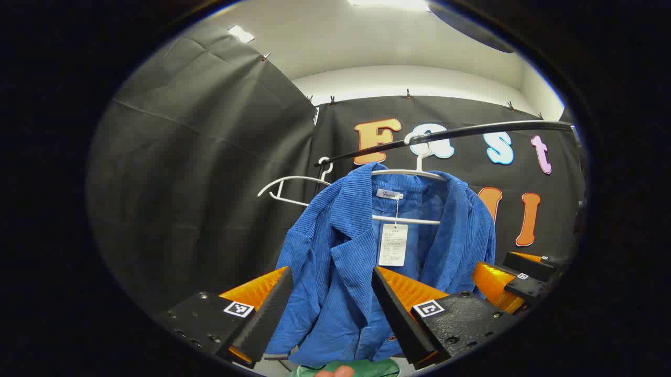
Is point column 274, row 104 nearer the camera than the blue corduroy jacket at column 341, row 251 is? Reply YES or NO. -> NO.
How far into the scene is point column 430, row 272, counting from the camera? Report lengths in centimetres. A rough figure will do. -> 22 centimetres.
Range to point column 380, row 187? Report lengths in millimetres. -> 309 millimetres.
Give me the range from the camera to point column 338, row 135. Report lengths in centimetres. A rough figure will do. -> 98 centimetres.
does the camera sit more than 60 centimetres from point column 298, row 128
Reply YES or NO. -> YES.
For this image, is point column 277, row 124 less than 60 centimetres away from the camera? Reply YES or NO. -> NO.
